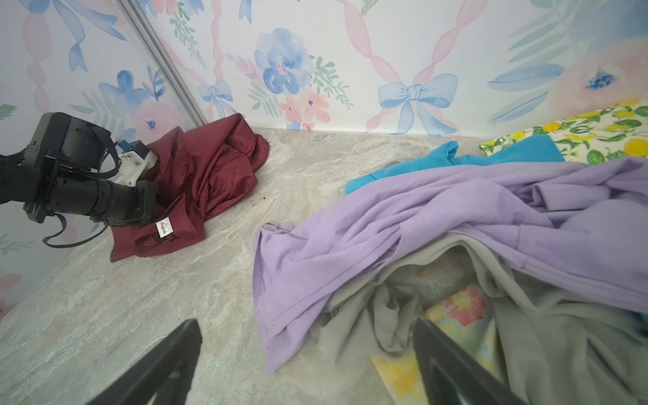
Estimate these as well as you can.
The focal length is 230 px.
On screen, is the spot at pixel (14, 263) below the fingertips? No.
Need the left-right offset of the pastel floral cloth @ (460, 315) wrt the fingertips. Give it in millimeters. Looks like 169 mm right.
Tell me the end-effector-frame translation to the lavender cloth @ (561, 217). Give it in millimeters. Move 248 mm right, 23 mm down and 125 mm forward.
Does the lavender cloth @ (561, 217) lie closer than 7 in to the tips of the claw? no
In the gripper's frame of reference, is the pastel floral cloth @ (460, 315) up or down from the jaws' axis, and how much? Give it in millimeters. Move 127 mm down.
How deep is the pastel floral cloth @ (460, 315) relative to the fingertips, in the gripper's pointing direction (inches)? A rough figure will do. About 4 in.
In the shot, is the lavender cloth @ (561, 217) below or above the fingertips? In the shot, the lavender cloth @ (561, 217) is above the fingertips.
